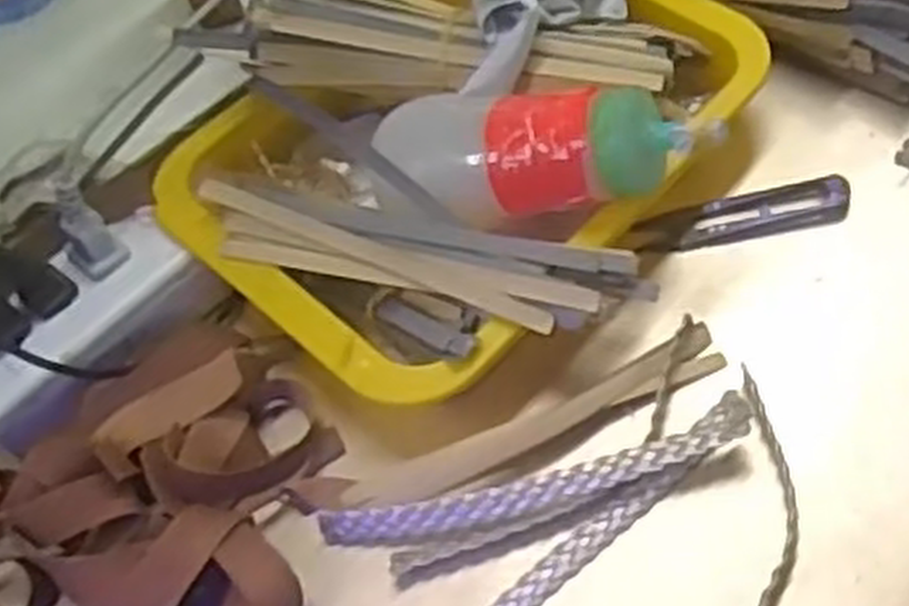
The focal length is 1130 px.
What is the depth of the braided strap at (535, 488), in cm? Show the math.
Edges: (325, 542), (751, 417)
Physical span ~ 17.9 cm
Span in pixels = sqrt((751 - 325)**2 + (542 - 417)**2) = 444 px
Distance = focal length * physical span / span in pixels = 1130 * 17.9 / 444 = 45.6 cm
